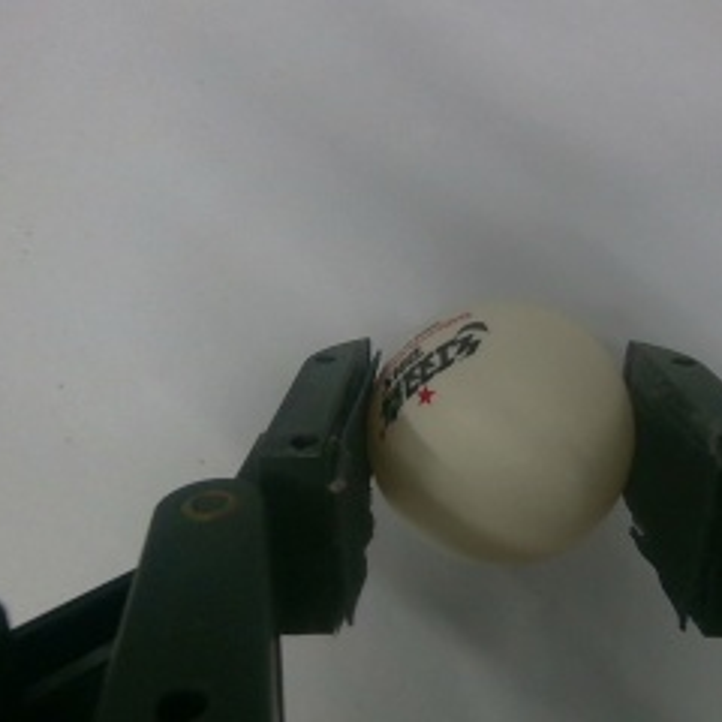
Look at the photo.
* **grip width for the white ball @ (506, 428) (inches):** 1.4
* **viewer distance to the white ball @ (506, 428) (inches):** 3.3
